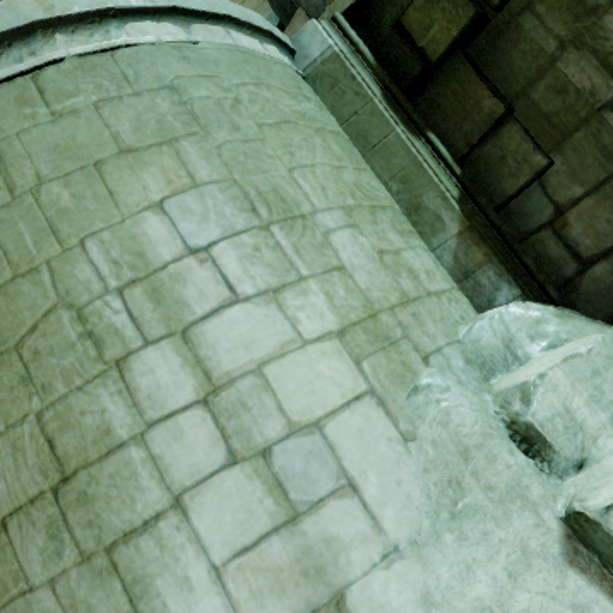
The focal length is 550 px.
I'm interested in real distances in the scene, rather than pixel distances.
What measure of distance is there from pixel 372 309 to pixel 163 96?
6.21ft

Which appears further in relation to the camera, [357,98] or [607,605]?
[357,98]

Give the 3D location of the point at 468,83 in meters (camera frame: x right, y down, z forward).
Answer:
(1.36, -1.89, 4.97)

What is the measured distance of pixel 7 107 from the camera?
3.25m

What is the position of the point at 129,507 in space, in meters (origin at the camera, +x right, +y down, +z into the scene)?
(-0.87, 0.99, 2.55)

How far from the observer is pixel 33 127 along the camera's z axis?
3207mm

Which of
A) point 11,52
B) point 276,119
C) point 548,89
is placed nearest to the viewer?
point 11,52

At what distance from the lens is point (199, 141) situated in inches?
137

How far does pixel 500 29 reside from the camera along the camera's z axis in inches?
193

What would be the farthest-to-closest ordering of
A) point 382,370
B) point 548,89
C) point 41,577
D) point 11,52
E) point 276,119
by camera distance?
1. point 548,89
2. point 276,119
3. point 11,52
4. point 382,370
5. point 41,577

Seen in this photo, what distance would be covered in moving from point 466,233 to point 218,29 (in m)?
2.43

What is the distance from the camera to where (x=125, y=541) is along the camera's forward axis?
250cm

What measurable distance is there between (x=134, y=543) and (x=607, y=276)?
13.6 feet

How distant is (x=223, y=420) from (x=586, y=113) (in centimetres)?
383

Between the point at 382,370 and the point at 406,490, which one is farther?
the point at 382,370

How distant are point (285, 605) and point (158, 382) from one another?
48.6 inches

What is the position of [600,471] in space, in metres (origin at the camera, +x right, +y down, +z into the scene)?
(1.48, 0.85, 2.85)

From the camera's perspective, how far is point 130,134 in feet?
10.9

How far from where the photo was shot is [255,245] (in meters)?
3.24

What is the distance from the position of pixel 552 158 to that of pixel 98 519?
4.40m

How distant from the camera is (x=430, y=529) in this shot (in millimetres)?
2735

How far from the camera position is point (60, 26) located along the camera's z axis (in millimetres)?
3503

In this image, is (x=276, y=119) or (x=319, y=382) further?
(x=276, y=119)
